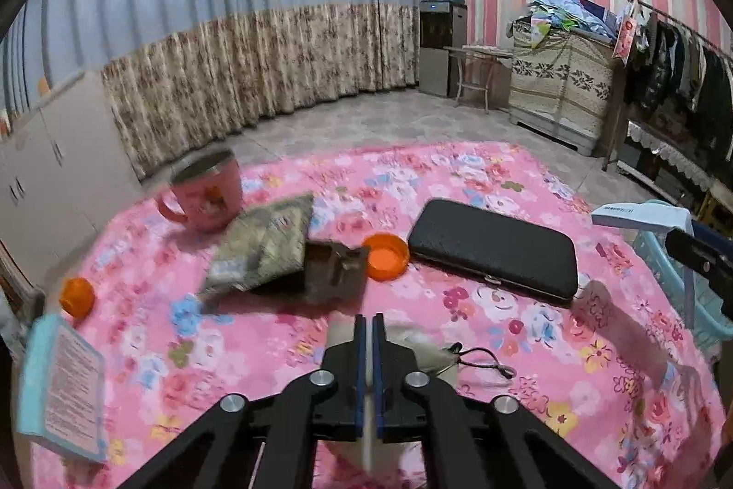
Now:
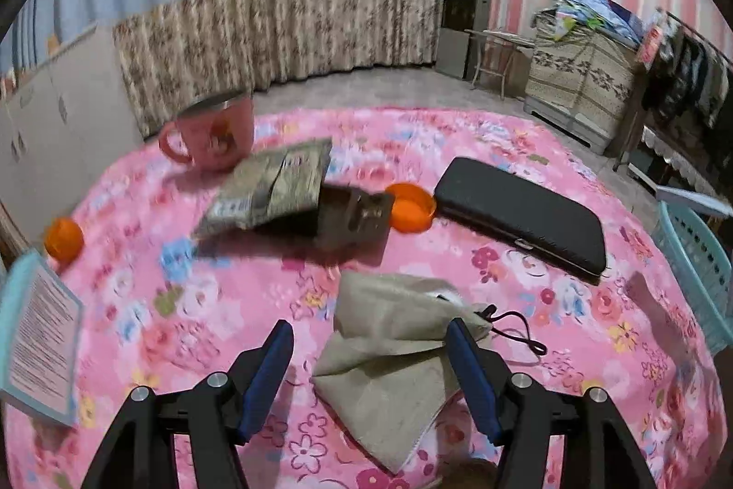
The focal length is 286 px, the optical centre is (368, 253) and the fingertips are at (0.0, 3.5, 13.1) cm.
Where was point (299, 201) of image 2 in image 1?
[286, 264]
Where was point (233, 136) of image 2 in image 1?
[224, 199]
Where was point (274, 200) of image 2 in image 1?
[265, 261]
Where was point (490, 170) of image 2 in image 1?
[462, 209]
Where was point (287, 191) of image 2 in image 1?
[275, 252]
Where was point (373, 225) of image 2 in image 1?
[352, 277]
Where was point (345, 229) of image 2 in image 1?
[327, 284]
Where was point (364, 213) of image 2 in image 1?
[344, 266]
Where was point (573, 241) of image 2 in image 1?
[541, 270]
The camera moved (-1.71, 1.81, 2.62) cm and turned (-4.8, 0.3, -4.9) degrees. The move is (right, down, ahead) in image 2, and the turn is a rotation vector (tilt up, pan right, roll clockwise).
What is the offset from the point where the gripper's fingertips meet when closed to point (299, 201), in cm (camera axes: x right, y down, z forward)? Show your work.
Match in image 1: (286, 264)
Lens distortion: small
Without the rotation = (286, 264) rotated by (4.8, -0.3, 4.9) degrees = (285, 233)
Shift in y = 233 − 201 = 32 px
Pixels from centre = 233 − 253 = -20 px
Depth = (focal length × move down − pixels from centre × move ahead) ÷ shift = (286 × 1.81 − (-20) × 2.62) ÷ 32 = (517.66 − (-52.4)) ÷ 32 = 570.06 ÷ 32 = 17.8 cm
Right of the camera = (x − centre x) × depth ÷ focal length = (299 − 368) × 17.8 ÷ 286 = -4.3 cm
Down from the camera = (y − centre y) × depth ÷ focal length = (201 − 253) × 17.8 ÷ 286 = -3.2 cm
Offset = (right, down, depth) − fingertips = (-4.3, -3.2, 17.8) − (0.0, 3.5, 13.1) = (-4.3, -6.7, 4.7) cm
Would closing now pinch that exact spot? no
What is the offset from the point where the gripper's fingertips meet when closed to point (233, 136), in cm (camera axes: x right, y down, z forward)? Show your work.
Match in image 1: (224, 199)
Lens distortion: too large to triangulate
Depth by eye ≈ 22.6 cm
Right of the camera ≈ -12.4 cm
Down from the camera ≈ -10.7 cm
Offset = (right, down, depth) − fingertips = (-12.4, -10.7, 22.6) − (0.0, 3.5, 13.1) = (-12.4, -14.2, 9.5) cm
Would closing now pinch that exact spot? no
